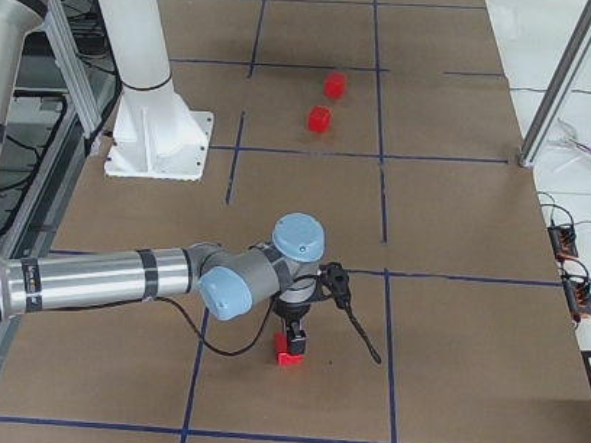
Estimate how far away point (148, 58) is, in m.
1.217
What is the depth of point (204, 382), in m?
1.081
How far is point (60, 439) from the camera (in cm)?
101.3
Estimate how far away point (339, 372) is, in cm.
109.4
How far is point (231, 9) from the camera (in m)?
1.896
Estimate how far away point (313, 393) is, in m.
1.065
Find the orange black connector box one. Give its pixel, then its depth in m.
(562, 236), 1.387 m
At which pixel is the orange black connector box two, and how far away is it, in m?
(577, 287), 1.297 m
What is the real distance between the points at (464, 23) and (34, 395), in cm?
177.3
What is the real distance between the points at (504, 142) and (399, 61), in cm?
46.0
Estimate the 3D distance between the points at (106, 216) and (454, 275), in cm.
85.7
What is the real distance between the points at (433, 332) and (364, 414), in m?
0.247
